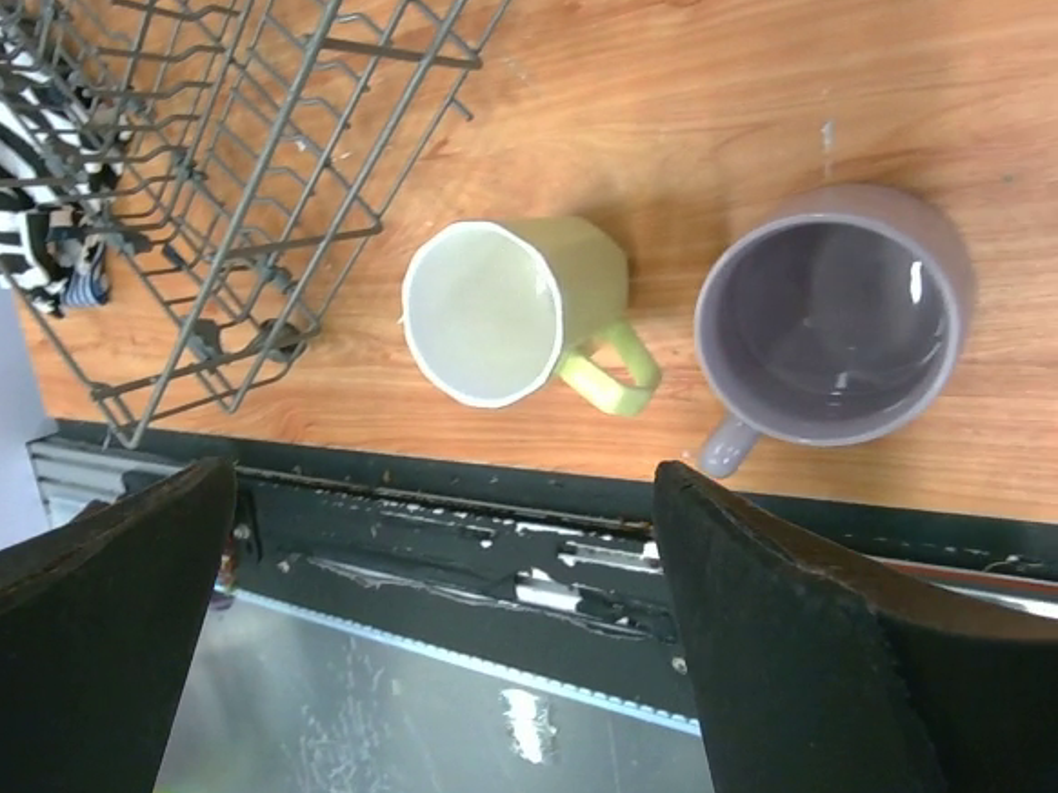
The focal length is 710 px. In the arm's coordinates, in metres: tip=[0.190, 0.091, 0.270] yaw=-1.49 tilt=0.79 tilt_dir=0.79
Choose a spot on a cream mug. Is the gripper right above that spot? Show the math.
Cream mug: pixel (504, 310)
Where the gripper would land: (688, 329)
Error right in the picture ≈ -0.108 m
Error up in the picture ≈ -0.009 m (measured parallel to the ground, though from here the point appears above the landing spot)
Picture right, in the arm's axes = (cos(yaw), sin(yaw)) = (cos(-1.49), sin(-1.49)) = (0.081, -0.997)
Picture up, in the arm's axes = (-sin(yaw), cos(yaw)) = (0.997, 0.081)
Move = error right × picture right + error up × picture up = -0.108 × (0.081, -0.997) + (-0.009) × (0.997, 0.081) = (-0.018, 0.107) m
Target = tip + move = (0.190, 0.091) + (-0.018, 0.107) = (0.172, 0.198) m
Distance to move = √((-0.018)² + 0.107²) = 0.109 m
Lined up (within 0.02 m)? 0.109 ≥ 0.02, so no
